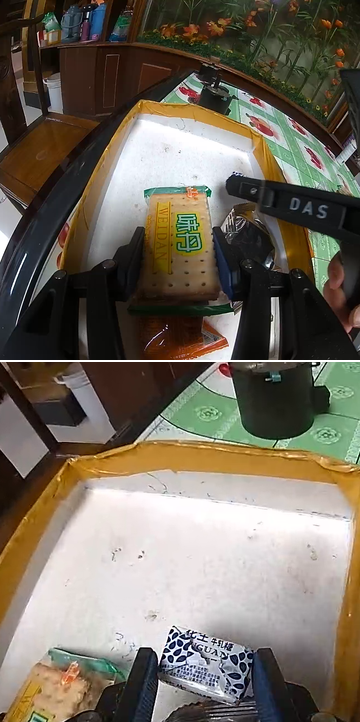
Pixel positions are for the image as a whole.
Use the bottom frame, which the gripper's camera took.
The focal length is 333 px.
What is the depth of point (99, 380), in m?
1.367
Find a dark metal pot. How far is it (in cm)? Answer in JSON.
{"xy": [274, 397], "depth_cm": 19.8}
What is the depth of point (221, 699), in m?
0.124
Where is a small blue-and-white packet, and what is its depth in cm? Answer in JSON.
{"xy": [207, 668], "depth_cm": 12.6}
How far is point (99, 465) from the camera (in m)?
0.200
